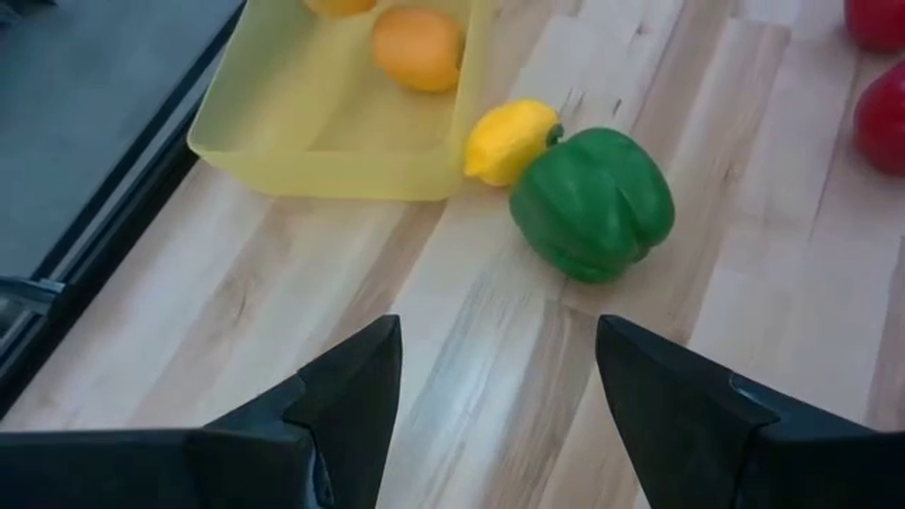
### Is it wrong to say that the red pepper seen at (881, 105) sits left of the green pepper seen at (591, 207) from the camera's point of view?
yes

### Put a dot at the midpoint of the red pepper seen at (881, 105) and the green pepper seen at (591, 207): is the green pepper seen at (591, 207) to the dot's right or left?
left

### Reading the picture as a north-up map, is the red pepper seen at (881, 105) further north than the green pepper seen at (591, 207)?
yes

